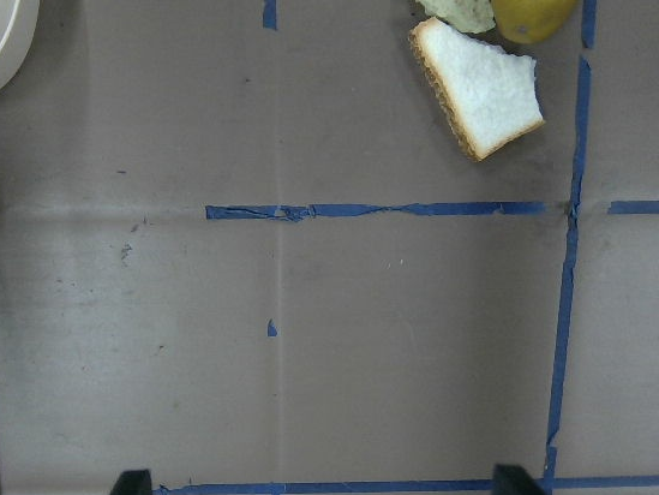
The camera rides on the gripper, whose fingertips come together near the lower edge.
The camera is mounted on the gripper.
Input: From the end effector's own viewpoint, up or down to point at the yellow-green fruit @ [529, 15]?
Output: up
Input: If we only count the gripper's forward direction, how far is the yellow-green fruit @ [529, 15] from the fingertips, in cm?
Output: 23.1
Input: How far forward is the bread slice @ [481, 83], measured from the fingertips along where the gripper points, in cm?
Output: 26.9
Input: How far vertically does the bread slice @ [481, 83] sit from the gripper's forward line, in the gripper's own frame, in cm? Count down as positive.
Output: -17.2
